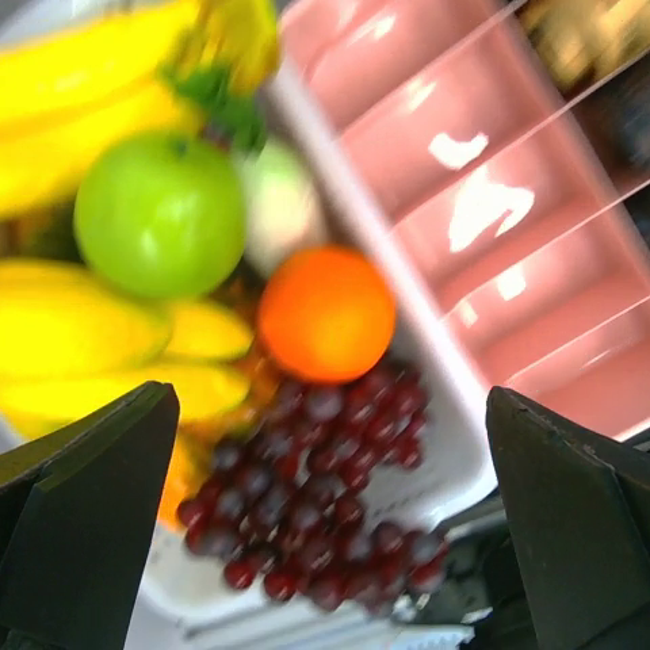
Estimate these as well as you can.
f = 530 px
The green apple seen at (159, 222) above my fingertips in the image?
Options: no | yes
yes

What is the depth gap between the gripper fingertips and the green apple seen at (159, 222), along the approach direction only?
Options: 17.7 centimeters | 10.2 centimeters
10.2 centimeters

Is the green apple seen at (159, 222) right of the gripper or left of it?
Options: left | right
left

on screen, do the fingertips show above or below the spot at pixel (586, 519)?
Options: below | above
above

